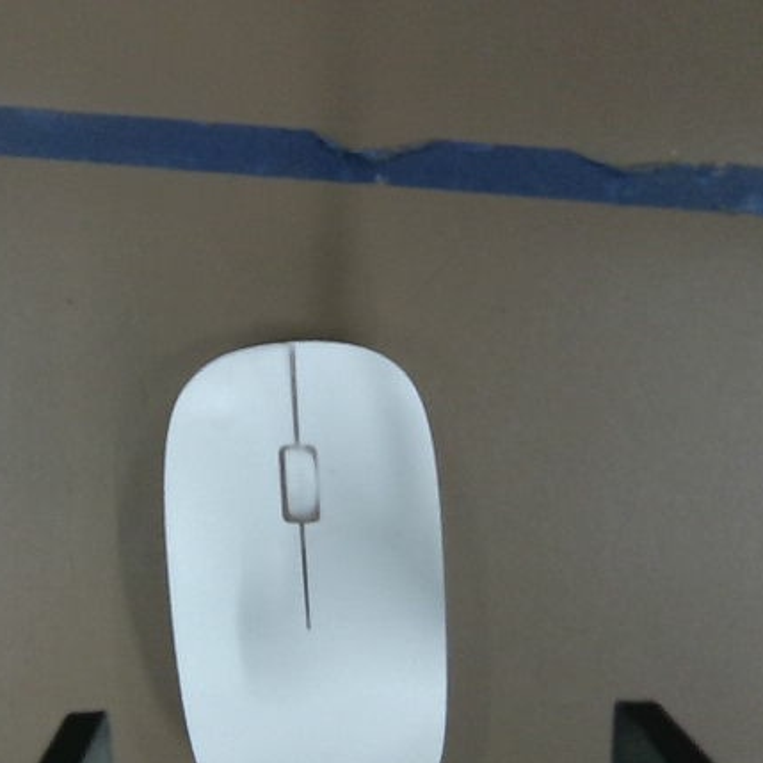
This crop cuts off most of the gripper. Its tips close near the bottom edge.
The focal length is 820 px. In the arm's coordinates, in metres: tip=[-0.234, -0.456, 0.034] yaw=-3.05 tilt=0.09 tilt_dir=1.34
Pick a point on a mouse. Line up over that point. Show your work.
Mouse: at (305, 507)
Spot straight below the gripper: (354, 684)
Offset right in the picture ≈ -0.009 m
Offset up in the picture ≈ 0.040 m
Picture right, in the arm's axes = (cos(yaw), sin(yaw)) = (cos(-3.05), sin(-3.05)) = (-0.996, -0.091)
Picture up, in the arm's axes = (-sin(yaw), cos(yaw)) = (0.091, -0.996)
Move = offset right * picture right + offset up * picture up = -0.009 * (-0.996, -0.091) + 0.040 * (0.091, -0.996) = (0.013, -0.039) m
Target = tip + move = (-0.234, -0.456) + (0.013, -0.039) = (-0.221, -0.495) m
Distance to move = sqrt(0.013^2 + (-0.039)^2) = 0.041 m
Lined up to begin with (within 0.02 m)? 0.041 >= 0.02, so no
